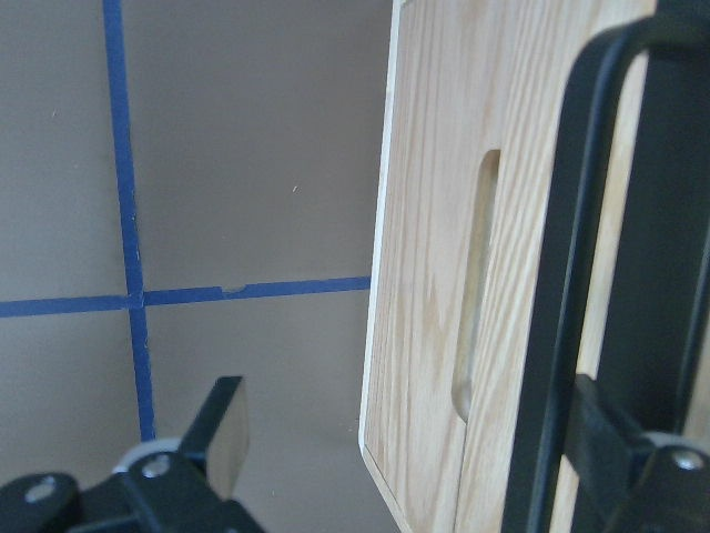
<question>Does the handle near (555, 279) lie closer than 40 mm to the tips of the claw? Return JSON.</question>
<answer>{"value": false}</answer>
